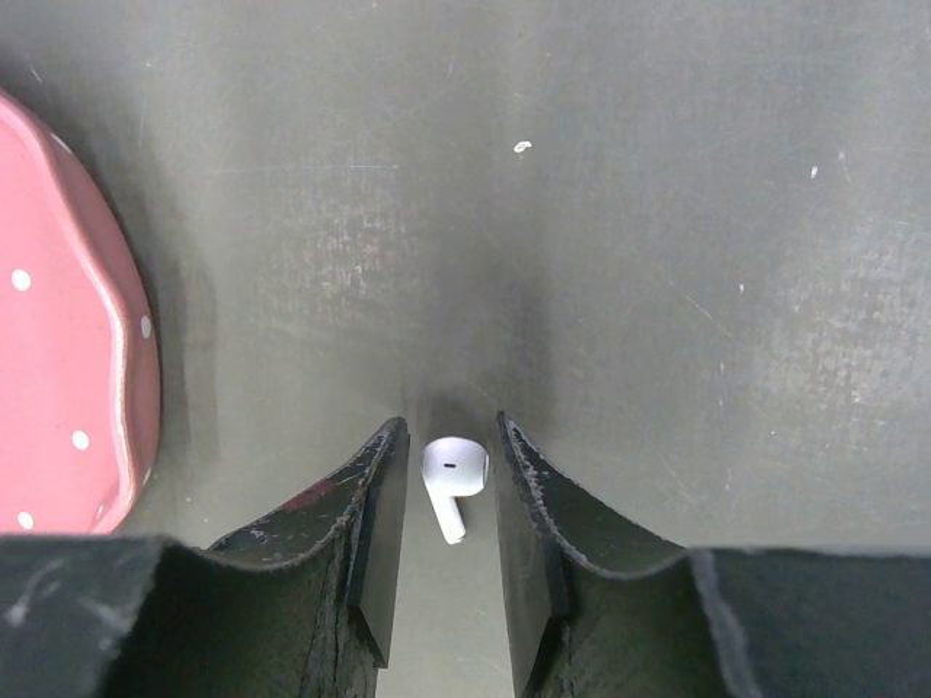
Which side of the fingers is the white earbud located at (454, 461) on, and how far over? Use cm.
About 0.1 centimetres right.
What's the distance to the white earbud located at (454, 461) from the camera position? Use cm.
The white earbud located at (454, 461) sits about 14.9 centimetres away.
